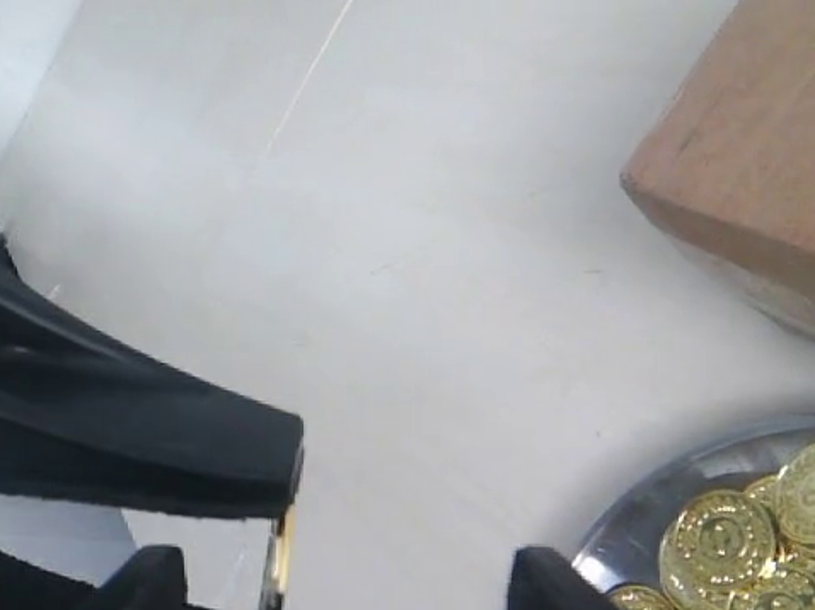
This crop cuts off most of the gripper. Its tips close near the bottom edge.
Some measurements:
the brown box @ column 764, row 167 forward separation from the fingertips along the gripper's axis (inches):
4.7
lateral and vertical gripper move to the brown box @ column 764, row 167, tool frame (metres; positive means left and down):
(-0.110, -0.046)
